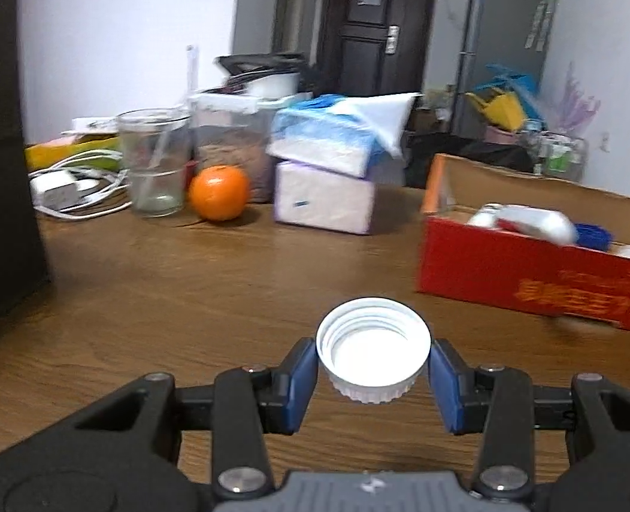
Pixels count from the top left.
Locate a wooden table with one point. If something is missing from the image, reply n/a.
(168, 296)
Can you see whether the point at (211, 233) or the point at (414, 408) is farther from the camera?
The point at (211, 233).
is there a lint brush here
No.
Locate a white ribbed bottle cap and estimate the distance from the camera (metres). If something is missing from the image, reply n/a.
(373, 350), 0.152 m
